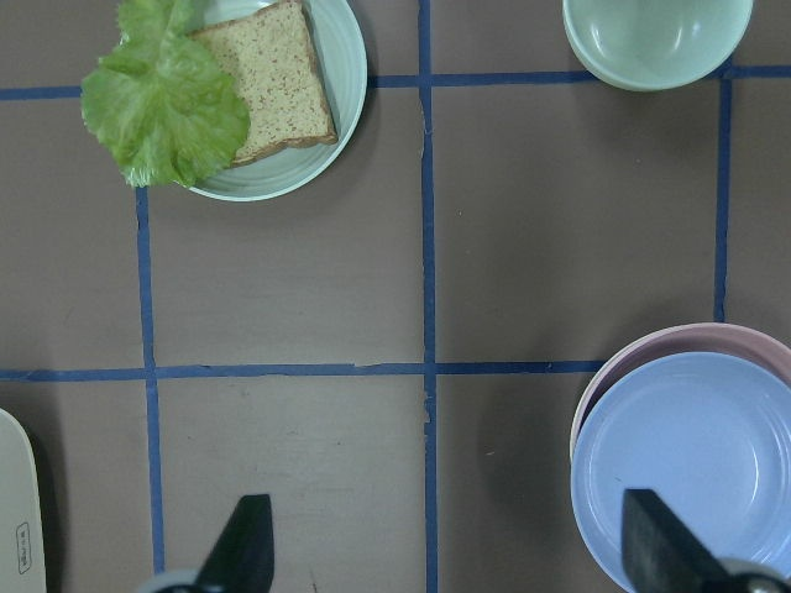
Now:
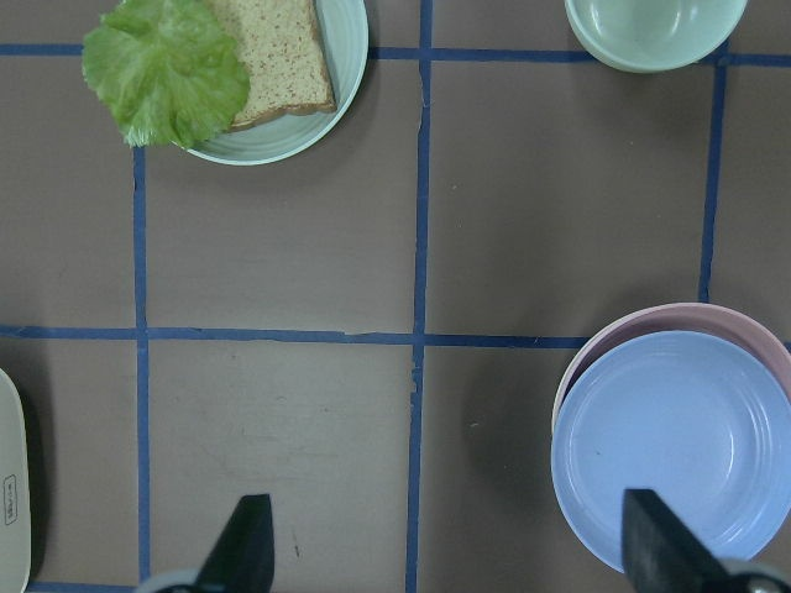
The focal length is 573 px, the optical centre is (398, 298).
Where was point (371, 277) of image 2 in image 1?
[379, 307]
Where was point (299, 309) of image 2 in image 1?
[308, 343]
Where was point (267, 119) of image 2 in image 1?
[268, 153]
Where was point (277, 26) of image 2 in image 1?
[275, 60]
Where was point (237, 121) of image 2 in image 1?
[239, 157]
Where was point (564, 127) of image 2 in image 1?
[569, 149]
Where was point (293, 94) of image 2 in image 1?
[293, 128]
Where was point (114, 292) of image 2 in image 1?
[121, 332]
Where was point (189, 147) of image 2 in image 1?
[191, 185]
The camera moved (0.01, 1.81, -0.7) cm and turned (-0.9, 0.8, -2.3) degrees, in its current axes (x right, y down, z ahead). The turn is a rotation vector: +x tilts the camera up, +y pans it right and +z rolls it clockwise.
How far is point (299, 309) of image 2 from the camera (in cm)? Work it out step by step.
In image 1: (308, 343)
Lens distortion: small
With the camera's turn undone = (308, 343) rotated by (0.9, -0.8, 2.3) degrees = (298, 330)
Parallax in y = 330 − 309 = 21 px
Pixels from centre = 330 − 298 = 32 px
Depth = (focal length × move down − pixels from centre × move ahead) / parallax = (573 × 1.81 − 32 × (-0.7)) / 21 = (1037.13 − (-22.4)) / 21 = 1059.53 / 21 = 50.5 cm
